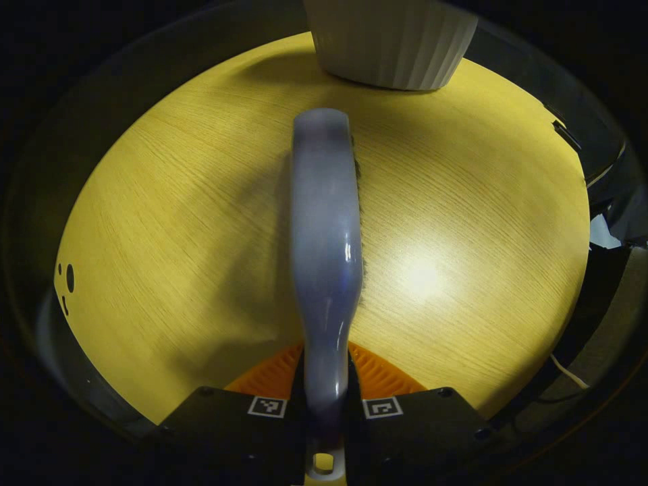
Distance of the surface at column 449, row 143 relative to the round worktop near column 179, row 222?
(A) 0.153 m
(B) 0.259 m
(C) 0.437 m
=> (B) 0.259 m
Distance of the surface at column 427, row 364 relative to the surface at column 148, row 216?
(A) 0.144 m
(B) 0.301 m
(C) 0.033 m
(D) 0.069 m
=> (B) 0.301 m
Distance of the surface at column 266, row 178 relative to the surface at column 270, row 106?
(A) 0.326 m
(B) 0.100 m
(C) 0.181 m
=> (B) 0.100 m
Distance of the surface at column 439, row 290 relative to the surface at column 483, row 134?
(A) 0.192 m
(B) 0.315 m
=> (A) 0.192 m
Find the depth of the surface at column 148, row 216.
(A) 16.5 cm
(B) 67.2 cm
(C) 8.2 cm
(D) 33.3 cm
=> (A) 16.5 cm
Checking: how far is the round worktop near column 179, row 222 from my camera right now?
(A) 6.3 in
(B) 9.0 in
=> (A) 6.3 in
